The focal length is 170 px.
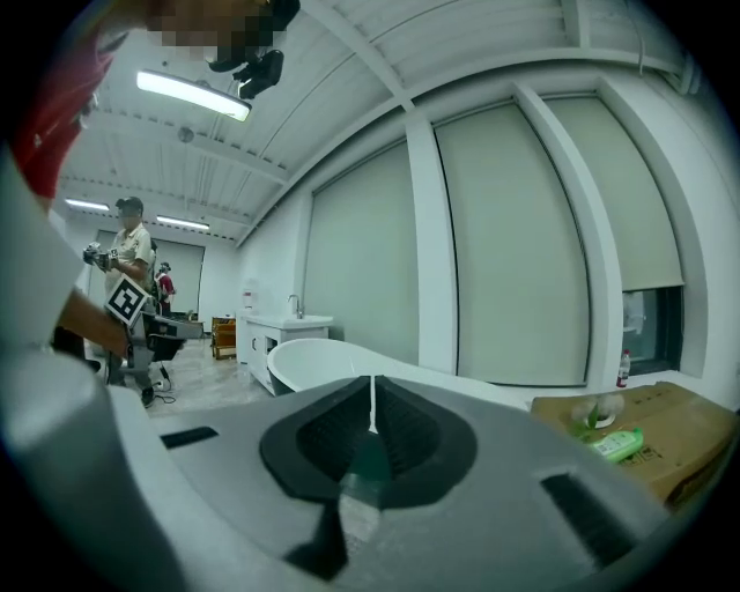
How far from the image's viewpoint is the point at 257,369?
149.9 cm

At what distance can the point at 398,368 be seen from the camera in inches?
40.17

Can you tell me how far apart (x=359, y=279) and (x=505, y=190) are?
132.9 centimetres

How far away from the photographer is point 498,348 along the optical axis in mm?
865

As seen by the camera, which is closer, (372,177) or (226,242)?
(372,177)

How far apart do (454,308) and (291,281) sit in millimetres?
1861

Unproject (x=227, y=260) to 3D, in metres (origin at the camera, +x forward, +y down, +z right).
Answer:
(4.623, -1.006, -4.570)

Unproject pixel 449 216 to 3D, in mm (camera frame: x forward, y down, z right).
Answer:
(1024, -490, 514)

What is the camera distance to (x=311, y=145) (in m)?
1.742

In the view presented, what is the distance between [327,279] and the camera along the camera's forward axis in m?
1.868

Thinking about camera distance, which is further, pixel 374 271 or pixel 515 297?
pixel 374 271

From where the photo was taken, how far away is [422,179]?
3.625 ft

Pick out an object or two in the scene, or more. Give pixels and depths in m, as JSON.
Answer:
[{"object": "bathtub", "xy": [335, 356], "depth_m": 1.204}]

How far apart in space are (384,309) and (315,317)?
27.49 inches

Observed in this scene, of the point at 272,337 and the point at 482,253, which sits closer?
the point at 482,253

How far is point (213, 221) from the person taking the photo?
3.485 m

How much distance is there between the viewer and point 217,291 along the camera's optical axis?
438.7cm

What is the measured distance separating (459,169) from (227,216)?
444.2cm
